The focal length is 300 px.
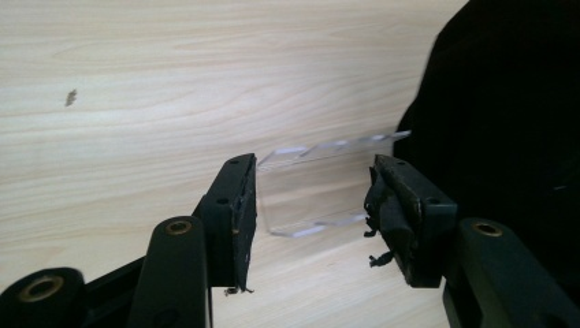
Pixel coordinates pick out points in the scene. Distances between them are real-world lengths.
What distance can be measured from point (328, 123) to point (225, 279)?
270 mm

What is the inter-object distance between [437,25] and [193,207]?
40.8 cm

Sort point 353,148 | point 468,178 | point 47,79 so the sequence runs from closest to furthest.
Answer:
point 468,178 < point 47,79 < point 353,148

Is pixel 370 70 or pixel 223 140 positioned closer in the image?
pixel 223 140

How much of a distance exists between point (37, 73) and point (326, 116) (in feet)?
0.87

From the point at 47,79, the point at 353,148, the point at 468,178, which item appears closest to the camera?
the point at 468,178

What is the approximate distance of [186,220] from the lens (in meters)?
0.07

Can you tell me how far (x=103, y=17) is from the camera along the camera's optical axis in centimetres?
27.2

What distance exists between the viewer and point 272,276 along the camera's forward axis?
10.96 inches

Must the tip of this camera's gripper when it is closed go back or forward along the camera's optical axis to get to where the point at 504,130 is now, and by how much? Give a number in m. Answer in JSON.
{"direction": "forward", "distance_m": 0.063}

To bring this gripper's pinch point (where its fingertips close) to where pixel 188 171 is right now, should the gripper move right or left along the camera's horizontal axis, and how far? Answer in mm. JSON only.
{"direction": "left", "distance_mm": 103}

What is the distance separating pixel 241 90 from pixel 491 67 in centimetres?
21.3

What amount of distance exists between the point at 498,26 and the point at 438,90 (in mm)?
51

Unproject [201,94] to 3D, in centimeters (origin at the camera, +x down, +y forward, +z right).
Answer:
(-6.7, 28.8, -8.6)

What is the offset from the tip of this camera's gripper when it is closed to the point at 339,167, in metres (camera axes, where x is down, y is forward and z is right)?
(-0.004, 0.210, 0.044)

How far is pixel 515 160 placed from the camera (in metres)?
0.17

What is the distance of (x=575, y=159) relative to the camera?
15.7 cm

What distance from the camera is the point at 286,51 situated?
0.33m

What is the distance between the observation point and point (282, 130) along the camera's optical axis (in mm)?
310

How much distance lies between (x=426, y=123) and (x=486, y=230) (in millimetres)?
172

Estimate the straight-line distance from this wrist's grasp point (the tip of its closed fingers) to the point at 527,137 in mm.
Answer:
139

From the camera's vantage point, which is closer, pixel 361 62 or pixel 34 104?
pixel 34 104

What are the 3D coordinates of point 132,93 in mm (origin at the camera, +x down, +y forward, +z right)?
(-64, 268, -143)

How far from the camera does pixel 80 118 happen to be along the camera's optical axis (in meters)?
0.25

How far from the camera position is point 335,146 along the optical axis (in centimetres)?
32.7

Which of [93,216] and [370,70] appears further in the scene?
[370,70]

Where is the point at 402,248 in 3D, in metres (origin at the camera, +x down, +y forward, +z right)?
(0.023, 0.080, 0.031)
